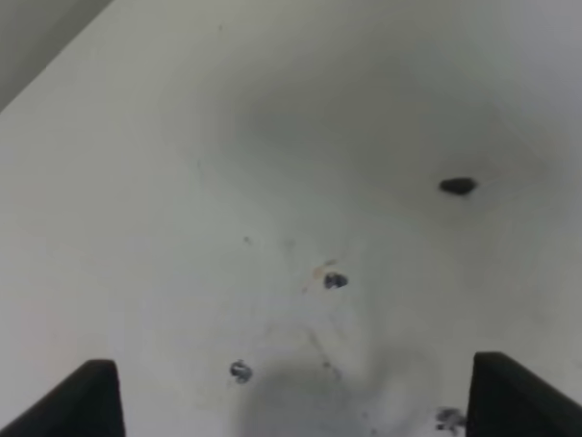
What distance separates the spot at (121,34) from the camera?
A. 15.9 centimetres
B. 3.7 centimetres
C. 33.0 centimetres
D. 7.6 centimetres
C
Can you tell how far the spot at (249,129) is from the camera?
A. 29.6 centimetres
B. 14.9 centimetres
A
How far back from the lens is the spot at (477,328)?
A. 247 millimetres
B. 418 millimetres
A
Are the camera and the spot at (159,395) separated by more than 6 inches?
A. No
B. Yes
B
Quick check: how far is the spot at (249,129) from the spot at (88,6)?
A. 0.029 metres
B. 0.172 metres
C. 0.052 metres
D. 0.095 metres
B
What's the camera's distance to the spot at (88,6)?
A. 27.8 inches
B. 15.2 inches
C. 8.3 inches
B
